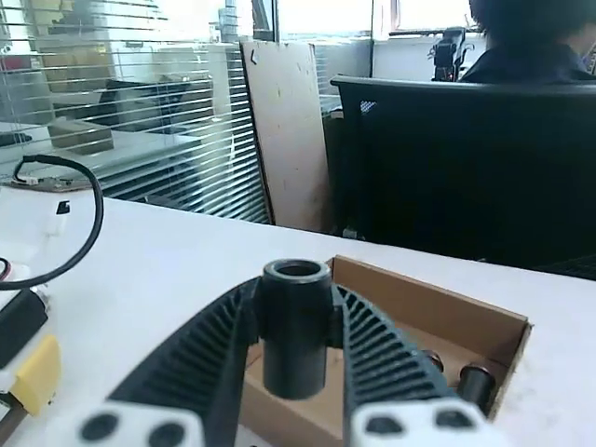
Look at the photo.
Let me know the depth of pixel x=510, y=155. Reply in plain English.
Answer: About 55.7 cm from the camera.
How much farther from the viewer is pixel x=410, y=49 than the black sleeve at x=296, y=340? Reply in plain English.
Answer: Estimated 236.5 cm.
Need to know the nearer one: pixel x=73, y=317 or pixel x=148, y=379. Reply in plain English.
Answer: Pixel x=148, y=379 is nearer the lens.
